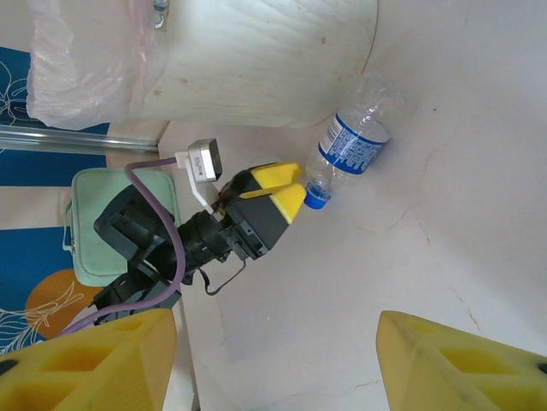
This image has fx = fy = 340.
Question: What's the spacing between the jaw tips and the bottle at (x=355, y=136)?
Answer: 253 mm

